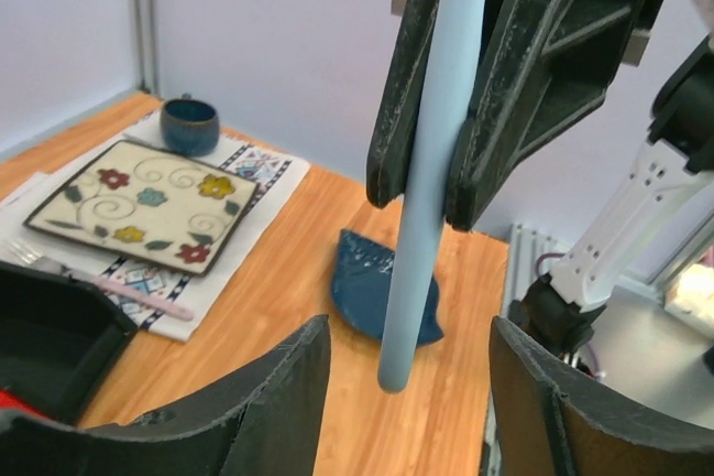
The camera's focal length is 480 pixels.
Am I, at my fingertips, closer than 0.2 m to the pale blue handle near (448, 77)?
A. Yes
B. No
A

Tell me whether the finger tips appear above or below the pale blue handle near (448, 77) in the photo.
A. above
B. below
B

